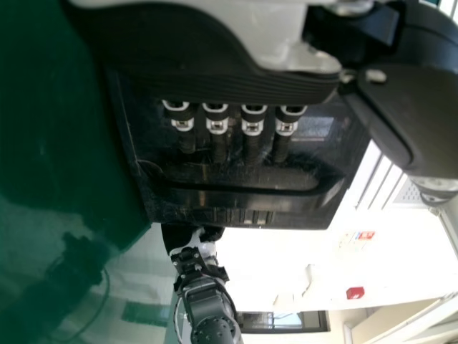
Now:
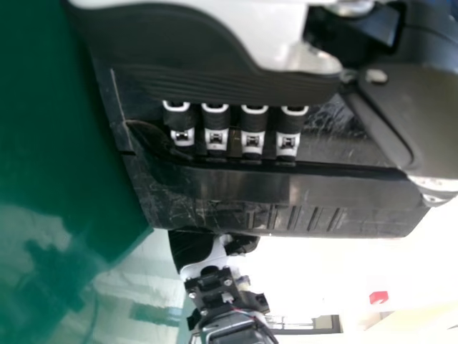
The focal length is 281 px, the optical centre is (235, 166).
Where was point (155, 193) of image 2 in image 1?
[154, 199]
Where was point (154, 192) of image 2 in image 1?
[154, 198]
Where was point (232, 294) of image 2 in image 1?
[200, 264]
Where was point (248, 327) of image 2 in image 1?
[213, 288]
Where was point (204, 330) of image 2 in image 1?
[183, 289]
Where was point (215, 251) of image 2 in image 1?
[193, 240]
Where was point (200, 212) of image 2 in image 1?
[183, 210]
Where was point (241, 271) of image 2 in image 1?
[210, 253]
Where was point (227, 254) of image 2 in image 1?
[201, 241]
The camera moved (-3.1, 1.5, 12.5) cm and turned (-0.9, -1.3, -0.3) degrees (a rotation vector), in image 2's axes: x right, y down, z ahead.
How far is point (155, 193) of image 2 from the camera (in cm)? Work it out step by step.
Match in image 1: (154, 199)
Lens distortion: small
Corrected for the turn = (154, 199) rotated by (0.9, 1.3, 0.3) degrees = (161, 194)
Parallax in x = 161 - 155 = 6 px, too small to triangulate
Depth by eye ≈ 20.6 cm
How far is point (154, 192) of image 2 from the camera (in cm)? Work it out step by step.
Match in image 1: (154, 198)
Lens distortion: small
Corrected for the turn = (154, 198) rotated by (0.9, 1.3, 0.3) degrees = (161, 193)
Parallax in x = 161 - 154 = 7 px, too small to triangulate
Depth by eye ≈ 20.6 cm
